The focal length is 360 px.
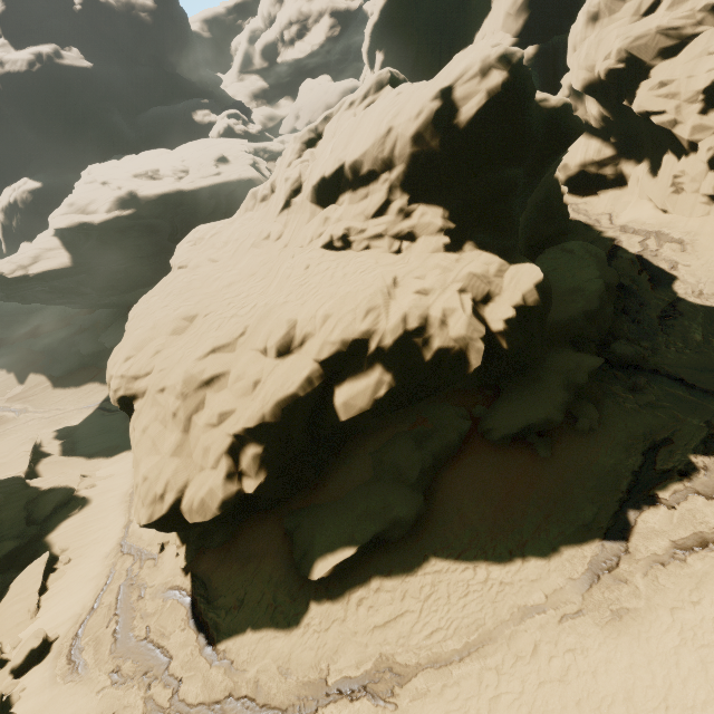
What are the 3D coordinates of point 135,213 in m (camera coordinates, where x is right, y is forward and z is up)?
(-24.58, 39.62, 15.91)

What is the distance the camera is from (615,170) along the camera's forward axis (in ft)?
81.6

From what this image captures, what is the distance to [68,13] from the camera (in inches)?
2527

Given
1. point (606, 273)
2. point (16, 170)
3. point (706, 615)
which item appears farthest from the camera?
point (16, 170)

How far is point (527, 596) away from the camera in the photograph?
9555 mm

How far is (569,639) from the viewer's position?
8.62m

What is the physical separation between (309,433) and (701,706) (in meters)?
10.7

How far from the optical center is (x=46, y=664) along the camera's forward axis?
1344 cm

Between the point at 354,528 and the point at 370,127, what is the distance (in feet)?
49.3

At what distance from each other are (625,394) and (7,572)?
3184 cm

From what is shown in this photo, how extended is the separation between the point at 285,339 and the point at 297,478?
4858mm

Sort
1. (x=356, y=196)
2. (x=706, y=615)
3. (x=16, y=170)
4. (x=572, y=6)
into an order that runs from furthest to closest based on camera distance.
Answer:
(x=16, y=170) → (x=572, y=6) → (x=356, y=196) → (x=706, y=615)

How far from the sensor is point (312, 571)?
11.1 metres

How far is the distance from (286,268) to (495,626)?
13841mm

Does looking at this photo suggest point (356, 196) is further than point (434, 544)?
Yes

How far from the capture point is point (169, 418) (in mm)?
13023

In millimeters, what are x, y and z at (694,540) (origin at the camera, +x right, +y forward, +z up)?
(8921, 9438, -4851)

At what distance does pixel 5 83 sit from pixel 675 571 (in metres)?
93.3

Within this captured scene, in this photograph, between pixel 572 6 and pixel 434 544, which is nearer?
pixel 434 544

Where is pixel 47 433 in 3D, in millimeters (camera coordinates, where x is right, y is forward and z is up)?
(-33658, 38812, -8308)

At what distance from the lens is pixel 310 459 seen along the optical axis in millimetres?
12523

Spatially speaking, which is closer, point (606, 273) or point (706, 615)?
point (706, 615)

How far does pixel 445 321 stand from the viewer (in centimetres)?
1125
